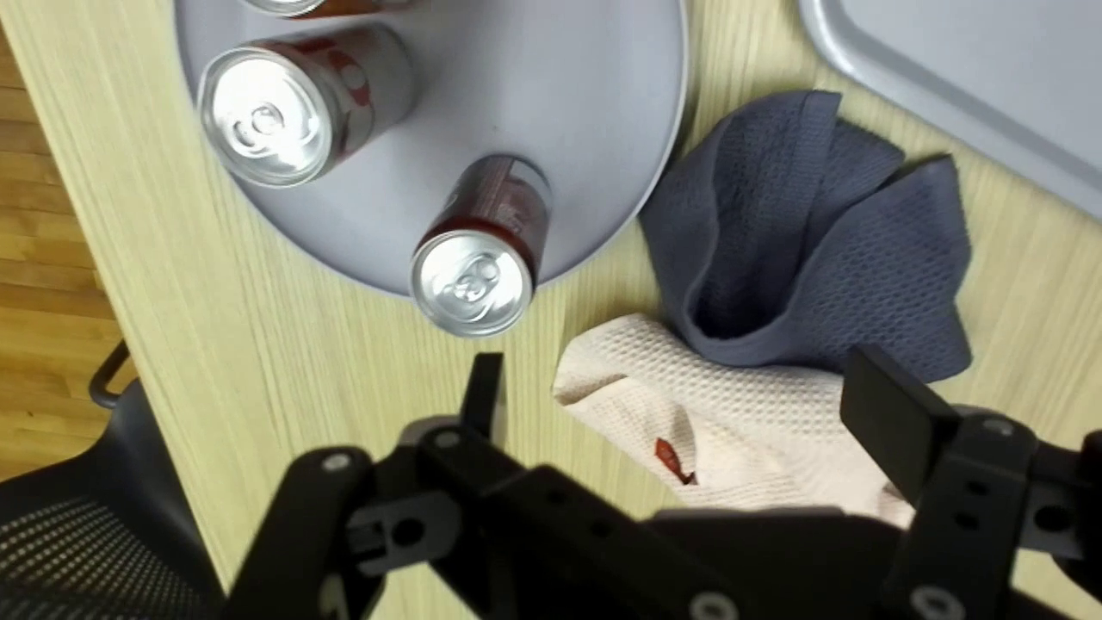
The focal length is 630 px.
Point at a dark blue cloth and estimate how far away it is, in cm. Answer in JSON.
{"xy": [844, 229], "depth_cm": 32.1}
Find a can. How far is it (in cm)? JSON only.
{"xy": [307, 91], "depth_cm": 23.9}
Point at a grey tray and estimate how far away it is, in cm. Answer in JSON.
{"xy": [985, 63], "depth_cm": 30.8}
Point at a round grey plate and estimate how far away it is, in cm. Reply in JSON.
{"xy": [556, 76], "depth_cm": 32.8}
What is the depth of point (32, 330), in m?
1.368
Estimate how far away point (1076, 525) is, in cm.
10.7
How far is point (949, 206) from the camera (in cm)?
33.2
